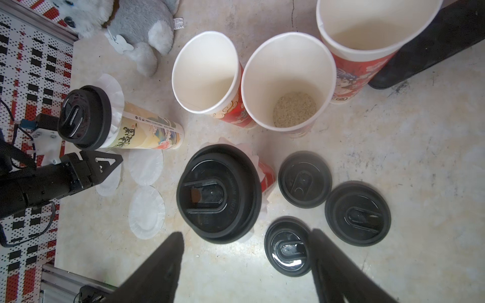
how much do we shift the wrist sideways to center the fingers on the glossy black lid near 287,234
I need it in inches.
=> Right 2.8 inches
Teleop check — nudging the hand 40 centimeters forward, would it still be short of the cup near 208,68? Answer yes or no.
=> No
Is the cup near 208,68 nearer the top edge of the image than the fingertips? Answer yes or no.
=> Yes
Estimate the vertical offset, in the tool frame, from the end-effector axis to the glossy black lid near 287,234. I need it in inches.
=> Down 6.4 inches
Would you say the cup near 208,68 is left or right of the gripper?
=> Left
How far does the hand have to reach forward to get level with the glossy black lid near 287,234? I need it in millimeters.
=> 137 millimeters
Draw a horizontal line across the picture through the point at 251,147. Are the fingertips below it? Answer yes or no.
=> Yes
